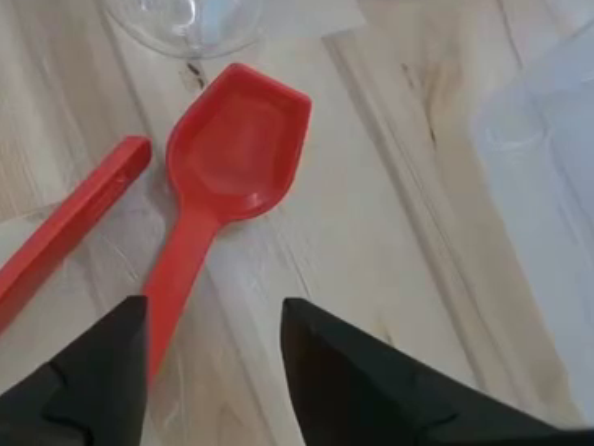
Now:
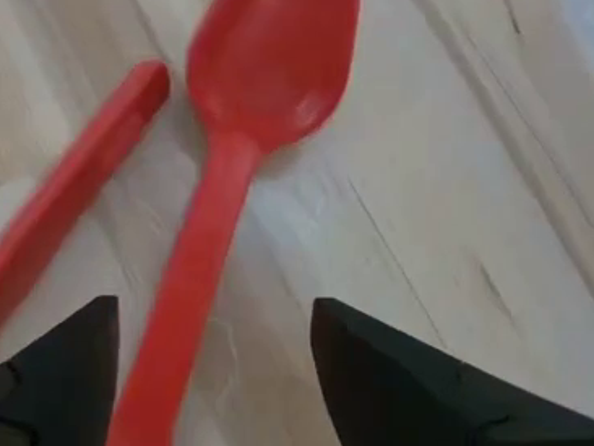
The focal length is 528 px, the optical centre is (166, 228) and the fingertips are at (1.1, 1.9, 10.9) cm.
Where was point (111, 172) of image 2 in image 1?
[95, 222]
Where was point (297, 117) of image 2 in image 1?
[252, 200]
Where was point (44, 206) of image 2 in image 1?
[43, 245]
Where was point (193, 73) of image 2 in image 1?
[172, 155]
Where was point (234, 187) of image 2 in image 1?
[197, 248]
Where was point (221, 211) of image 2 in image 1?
[182, 267]
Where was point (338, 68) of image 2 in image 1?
[286, 168]
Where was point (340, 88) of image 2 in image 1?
[287, 183]
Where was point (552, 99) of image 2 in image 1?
[453, 198]
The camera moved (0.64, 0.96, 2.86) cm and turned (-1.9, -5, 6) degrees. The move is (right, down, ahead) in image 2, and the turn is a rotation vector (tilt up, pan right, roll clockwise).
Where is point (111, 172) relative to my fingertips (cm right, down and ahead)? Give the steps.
Match in image 1: (95, 222)
Lens distortion: small
Without the rotation = (95, 222) rotated by (1.9, 5, -6) degrees = (140, 210)
Shift in y = 210 − 172 = 38 px
Pixels from centre = 210 − 228 = -18 px
Depth = (focal length × move down − pixels from centre × move ahead) ÷ shift = (528 × 0.96 − (-18) × 2.86) ÷ 38 = (506.88 − (-51.48)) ÷ 38 = 558.36 ÷ 38 = 14.7 cm
Right of the camera = (x − centre x) × depth ÷ focal length = (111 − 166) × 14.7 ÷ 528 = -1.5 cm
Down from the camera = (y − centre y) × depth ÷ focal length = (172 − 228) × 14.7 ÷ 528 = -1.6 cm
Offset = (right, down, depth) − fingertips = (-1.5, -1.6, 14.7) − (1.1, 1.9, 10.9) = (-2.6, -3.5, 3.8) cm
If I closed now, would that point be between the fingertips? no
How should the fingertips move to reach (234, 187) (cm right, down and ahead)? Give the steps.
Match in image 1: (197, 248)
Lens distortion: small
Without the rotation = (197, 248) rotated by (1.9, 5, -6) degrees = (245, 225)
Shift in y = 225 − 187 = 38 px
Pixels from centre = 225 − 228 = -3 px
Depth = (focal length × move down − pixels from centre × move ahead) ÷ shift = (528 × 0.96 − (-3) × 2.86) ÷ 38 = (506.88 − (-8.58)) ÷ 38 = 515.46 ÷ 38 = 13.6 cm
Right of the camera = (x − centre x) × depth ÷ focal length = (234 − 166) × 13.6 ÷ 528 = 1.8 cm
Down from the camera = (y − centre y) × depth ÷ focal length = (187 − 228) × 13.6 ÷ 528 = -1.1 cm
Offset = (right, down, depth) − fingertips = (1.8, -1.1, 13.6) − (1.1, 1.9, 10.9) = (0.7, -3.0, 2.7) cm
If I closed now, would that point be between the fingertips? no
